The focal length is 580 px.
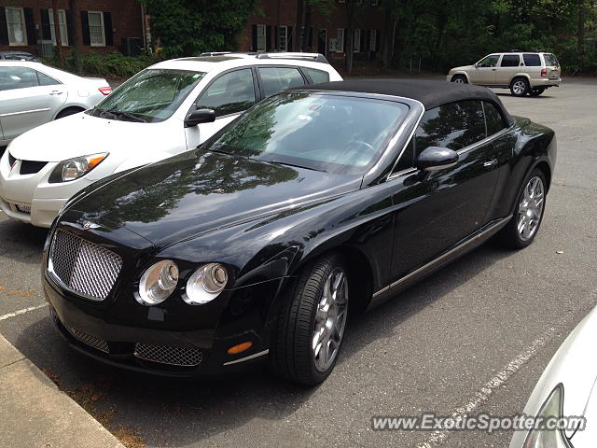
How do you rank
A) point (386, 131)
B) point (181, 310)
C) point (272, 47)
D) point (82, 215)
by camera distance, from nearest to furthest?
1. point (181, 310)
2. point (82, 215)
3. point (386, 131)
4. point (272, 47)

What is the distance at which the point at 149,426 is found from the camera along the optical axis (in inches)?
115

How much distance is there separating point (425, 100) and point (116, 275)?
2.53 meters

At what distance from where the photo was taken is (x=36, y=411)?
2.89 metres

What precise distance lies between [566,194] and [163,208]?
20.4 ft

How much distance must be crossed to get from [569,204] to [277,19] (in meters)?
33.5

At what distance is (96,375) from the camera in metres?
3.36

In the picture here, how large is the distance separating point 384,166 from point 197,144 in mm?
2710

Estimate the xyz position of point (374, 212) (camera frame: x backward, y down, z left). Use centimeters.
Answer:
(-354, -7, -46)

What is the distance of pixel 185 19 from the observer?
2600 centimetres

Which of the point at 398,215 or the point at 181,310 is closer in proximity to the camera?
the point at 181,310

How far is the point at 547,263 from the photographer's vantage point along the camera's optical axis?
525 cm

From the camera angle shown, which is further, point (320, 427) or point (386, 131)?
point (386, 131)

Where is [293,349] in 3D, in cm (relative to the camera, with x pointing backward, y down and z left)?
(-304, 65, 3)

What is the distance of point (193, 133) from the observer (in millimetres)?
5883

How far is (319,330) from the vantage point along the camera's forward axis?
321 centimetres

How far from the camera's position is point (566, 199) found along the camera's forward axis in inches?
296

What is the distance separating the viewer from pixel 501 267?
5.14m

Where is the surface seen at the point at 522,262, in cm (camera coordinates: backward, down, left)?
(-526, 35, -202)

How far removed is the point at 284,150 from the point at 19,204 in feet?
9.10

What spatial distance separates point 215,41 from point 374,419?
1022 inches

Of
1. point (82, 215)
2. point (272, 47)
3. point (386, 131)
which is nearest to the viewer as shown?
point (82, 215)
